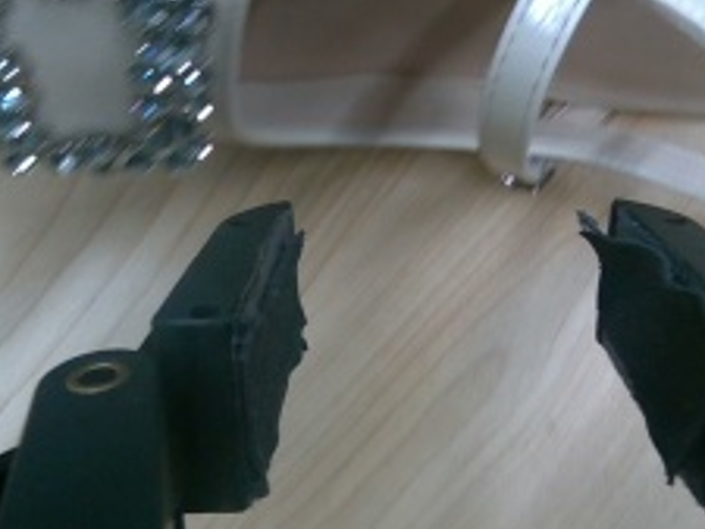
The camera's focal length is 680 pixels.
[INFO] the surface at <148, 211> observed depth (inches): 6.9
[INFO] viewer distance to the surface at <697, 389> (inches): 3.2
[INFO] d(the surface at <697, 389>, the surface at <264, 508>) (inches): 4.4
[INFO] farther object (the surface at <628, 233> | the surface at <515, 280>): surface at <515, 280>
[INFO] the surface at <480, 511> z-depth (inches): 6.3
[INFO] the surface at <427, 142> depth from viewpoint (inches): 6.9
